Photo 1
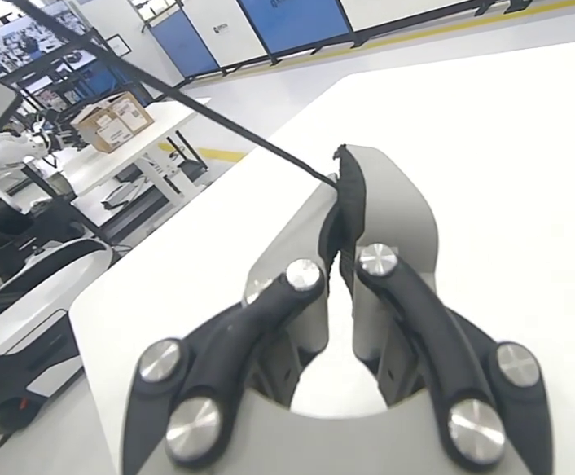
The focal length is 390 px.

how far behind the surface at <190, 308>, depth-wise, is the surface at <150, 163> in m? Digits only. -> 1.16
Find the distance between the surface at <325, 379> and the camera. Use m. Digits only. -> 0.25
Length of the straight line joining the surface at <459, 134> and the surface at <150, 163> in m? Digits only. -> 1.42
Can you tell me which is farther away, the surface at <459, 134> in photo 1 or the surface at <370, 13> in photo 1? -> surface at <370, 13> in photo 1
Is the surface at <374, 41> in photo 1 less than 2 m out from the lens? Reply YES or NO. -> NO
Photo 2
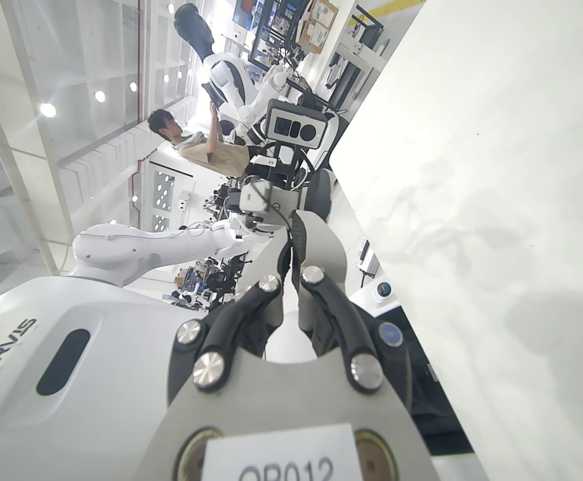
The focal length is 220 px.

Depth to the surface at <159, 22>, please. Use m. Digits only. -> 4.52
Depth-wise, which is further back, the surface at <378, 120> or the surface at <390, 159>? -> surface at <378, 120>
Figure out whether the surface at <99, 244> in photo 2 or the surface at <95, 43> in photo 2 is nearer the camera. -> surface at <99, 244> in photo 2
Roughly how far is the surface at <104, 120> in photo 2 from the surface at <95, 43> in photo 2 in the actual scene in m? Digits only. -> 1.25
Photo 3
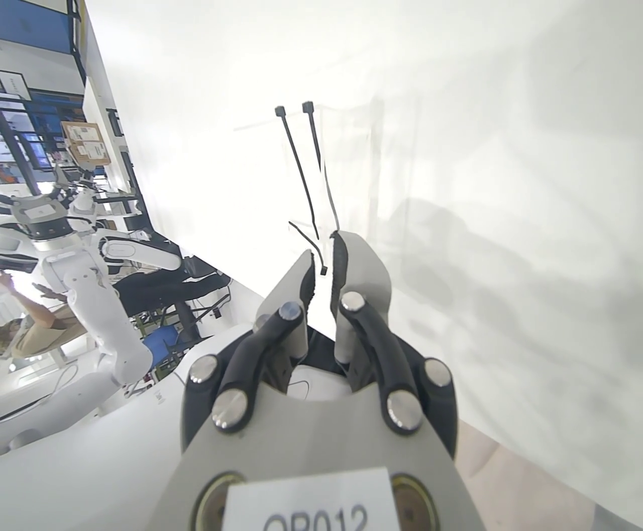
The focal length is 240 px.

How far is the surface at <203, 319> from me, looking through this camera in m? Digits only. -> 3.59
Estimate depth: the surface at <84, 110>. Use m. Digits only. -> 1.57
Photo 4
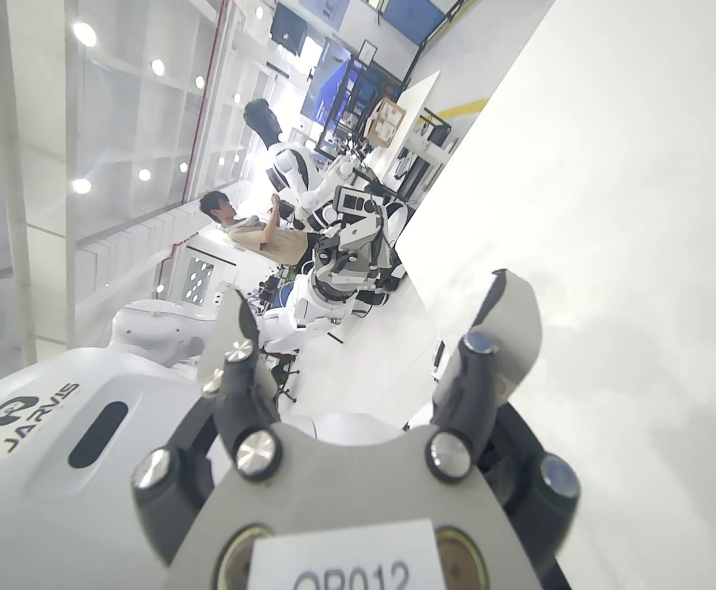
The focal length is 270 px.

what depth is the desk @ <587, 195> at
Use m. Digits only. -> 0.27
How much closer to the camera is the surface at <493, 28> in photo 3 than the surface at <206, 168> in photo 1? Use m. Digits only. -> 2.28
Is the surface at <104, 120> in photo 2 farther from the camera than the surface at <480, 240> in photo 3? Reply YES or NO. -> YES
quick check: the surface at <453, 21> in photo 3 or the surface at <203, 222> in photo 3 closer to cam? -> surface at <453, 21> in photo 3
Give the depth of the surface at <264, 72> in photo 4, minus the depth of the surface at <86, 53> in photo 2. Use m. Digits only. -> 1.47
